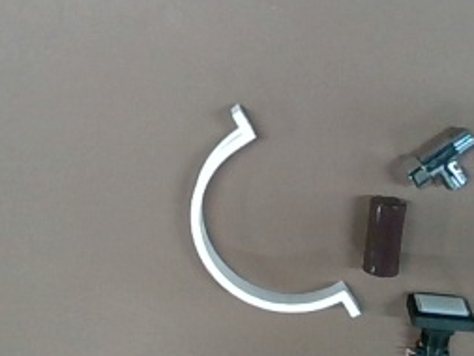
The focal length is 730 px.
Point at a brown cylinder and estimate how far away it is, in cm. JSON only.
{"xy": [385, 233], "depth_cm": 58.2}
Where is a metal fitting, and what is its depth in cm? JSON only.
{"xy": [443, 162], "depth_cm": 57.2}
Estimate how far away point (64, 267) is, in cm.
63.5
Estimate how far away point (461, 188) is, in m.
0.596
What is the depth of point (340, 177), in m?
0.602
